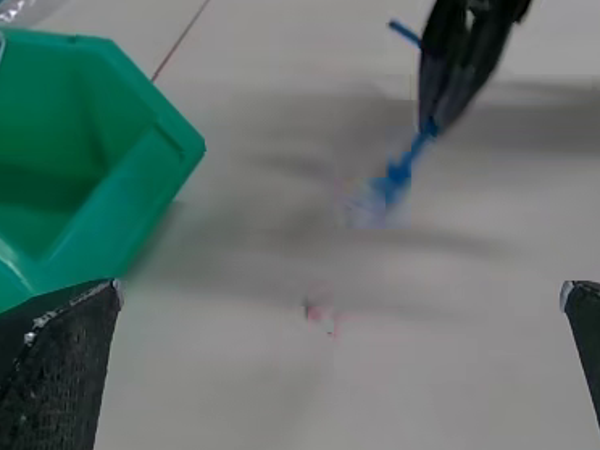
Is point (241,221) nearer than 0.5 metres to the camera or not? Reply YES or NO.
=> YES
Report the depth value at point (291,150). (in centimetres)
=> 33.1 centimetres, roughly.
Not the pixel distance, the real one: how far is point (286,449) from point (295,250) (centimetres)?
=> I'd say 9.5 centimetres.
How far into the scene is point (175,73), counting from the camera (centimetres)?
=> Looks like 40.2 centimetres.
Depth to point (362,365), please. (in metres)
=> It's 0.239 metres away.
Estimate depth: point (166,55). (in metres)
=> I'd say 0.416 metres.
